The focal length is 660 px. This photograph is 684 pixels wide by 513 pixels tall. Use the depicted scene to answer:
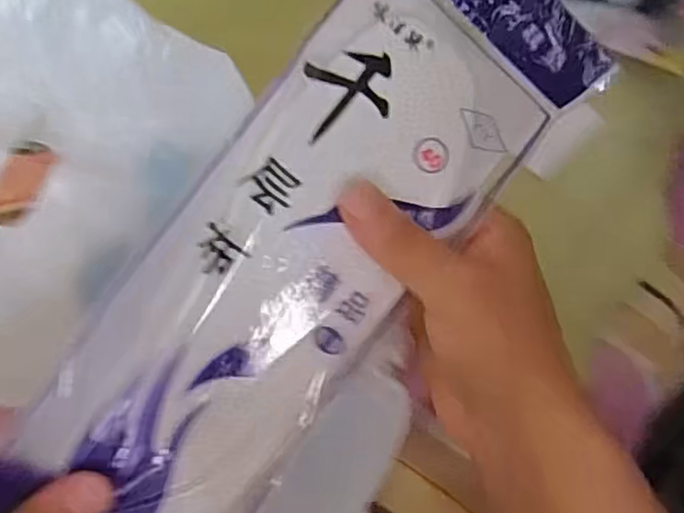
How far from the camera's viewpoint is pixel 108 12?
0.301m

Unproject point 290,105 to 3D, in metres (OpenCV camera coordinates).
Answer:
(-0.019, -0.056, 0.243)

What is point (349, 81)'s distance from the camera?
0.816 feet

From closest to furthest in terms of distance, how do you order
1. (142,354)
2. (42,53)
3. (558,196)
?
(142,354) < (42,53) < (558,196)

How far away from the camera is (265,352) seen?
0.811 ft

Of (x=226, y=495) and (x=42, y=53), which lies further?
(x=42, y=53)

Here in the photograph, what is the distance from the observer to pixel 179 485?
239 mm

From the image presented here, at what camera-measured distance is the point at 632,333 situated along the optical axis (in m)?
0.436

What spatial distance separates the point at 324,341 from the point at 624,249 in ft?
0.917

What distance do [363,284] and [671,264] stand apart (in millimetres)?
300

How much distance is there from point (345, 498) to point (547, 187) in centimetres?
23.0

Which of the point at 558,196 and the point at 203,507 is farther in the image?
the point at 558,196

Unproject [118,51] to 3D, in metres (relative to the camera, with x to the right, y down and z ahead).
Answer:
(-0.103, -0.095, 0.310)

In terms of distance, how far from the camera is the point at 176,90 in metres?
0.325

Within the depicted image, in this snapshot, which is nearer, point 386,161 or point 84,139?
point 386,161

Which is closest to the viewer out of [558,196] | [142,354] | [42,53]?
[142,354]

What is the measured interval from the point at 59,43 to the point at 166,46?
0.046 m

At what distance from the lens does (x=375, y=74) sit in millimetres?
251

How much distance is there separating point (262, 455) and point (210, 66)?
185 mm

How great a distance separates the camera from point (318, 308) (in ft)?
0.827

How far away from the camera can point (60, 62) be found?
0.303m

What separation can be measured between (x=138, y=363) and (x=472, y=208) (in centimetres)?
13.7

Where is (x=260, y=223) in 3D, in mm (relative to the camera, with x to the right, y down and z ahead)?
(-29, -12, 244)
